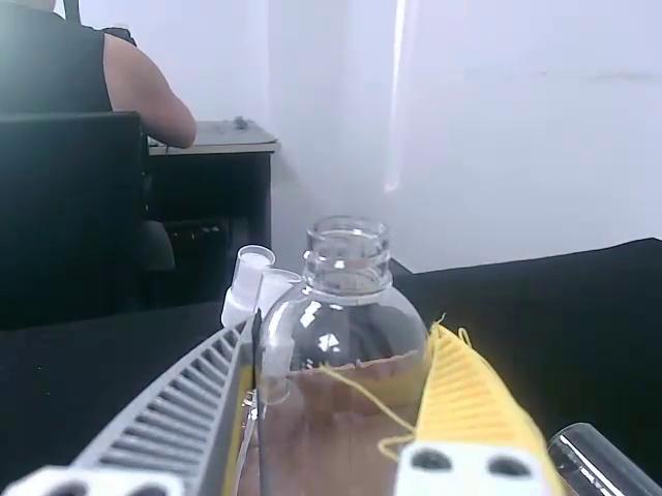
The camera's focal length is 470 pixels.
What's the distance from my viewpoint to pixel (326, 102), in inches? ~65.1 in
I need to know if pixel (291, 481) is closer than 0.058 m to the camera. No
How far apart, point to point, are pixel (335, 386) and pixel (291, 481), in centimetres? ~2.8 cm
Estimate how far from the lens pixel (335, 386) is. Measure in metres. ~0.105 m
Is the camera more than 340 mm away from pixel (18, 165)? Yes
